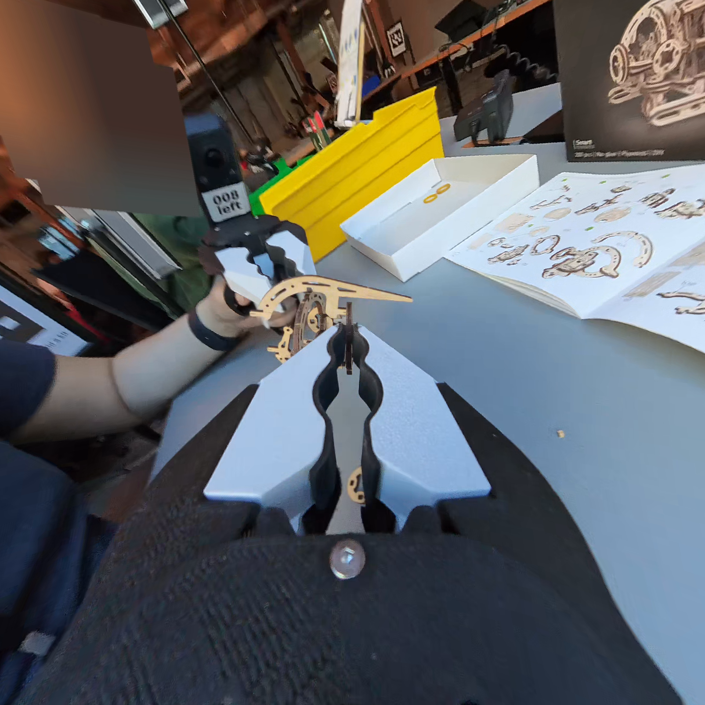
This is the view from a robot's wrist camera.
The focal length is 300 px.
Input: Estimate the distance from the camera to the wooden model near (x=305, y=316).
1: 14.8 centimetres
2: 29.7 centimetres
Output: 1
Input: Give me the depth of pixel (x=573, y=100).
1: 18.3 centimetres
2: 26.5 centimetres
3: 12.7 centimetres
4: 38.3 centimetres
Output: 2
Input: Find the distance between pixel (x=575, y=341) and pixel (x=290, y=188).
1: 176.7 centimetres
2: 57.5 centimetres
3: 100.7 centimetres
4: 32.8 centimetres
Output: 2
